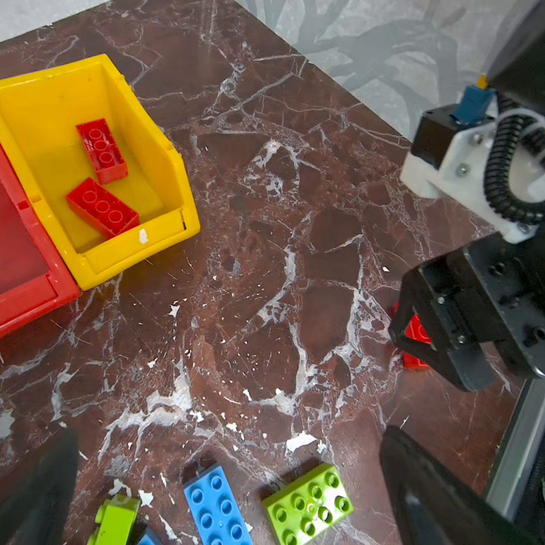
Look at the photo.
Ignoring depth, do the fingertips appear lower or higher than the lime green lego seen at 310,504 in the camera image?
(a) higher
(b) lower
a
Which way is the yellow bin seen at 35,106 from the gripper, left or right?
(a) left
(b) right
a
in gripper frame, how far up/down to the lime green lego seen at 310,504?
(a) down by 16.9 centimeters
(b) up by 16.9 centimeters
a
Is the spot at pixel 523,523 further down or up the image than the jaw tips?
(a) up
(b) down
b
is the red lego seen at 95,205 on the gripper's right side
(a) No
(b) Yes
a
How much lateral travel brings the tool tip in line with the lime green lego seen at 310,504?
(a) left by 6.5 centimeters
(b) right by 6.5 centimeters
b
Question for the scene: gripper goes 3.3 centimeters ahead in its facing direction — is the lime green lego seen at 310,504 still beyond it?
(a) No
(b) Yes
b
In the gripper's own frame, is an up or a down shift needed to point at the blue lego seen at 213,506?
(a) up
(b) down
b
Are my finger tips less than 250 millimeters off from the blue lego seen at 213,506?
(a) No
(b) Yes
b
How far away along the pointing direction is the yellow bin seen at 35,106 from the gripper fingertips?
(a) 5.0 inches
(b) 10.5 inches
b
